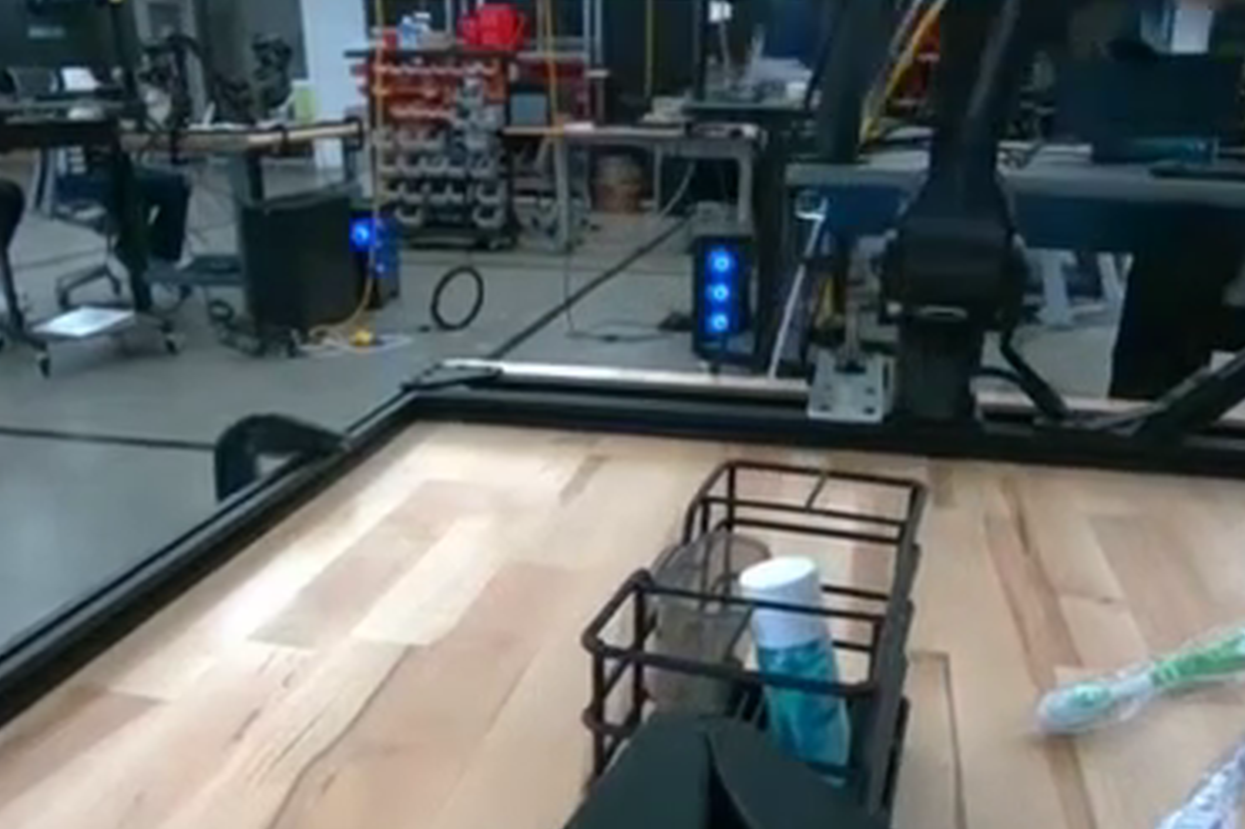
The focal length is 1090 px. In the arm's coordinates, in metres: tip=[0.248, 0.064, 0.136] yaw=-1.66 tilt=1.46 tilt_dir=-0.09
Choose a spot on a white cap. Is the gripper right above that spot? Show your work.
White cap: at (780, 585)
Spot straight below the gripper: below the image
Gap right in the image ≈ 0.049 m
Gap up in the image ≈ 0.231 m
Image right, in the arm's axes = (cos(yaw), sin(yaw)) = (cos(-1.66), sin(-1.66)) = (-0.089, -0.996)
Image up, in the arm's axes = (-sin(yaw), cos(yaw)) = (0.996, -0.089)
Move = gap right * image right + gap up * image up = 0.049 * (-0.089, -0.996) + 0.231 * (0.996, -0.089) = (0.226, -0.069) m
Goal = tip + move = (0.248, 0.064) + (0.226, -0.069) = (0.474, -0.005) m
Distance to move = sqrt(0.226^2 + (-0.069)^2) = 0.236 m
Lined up (within 0.02 m)? 0.236 >= 0.02, so no
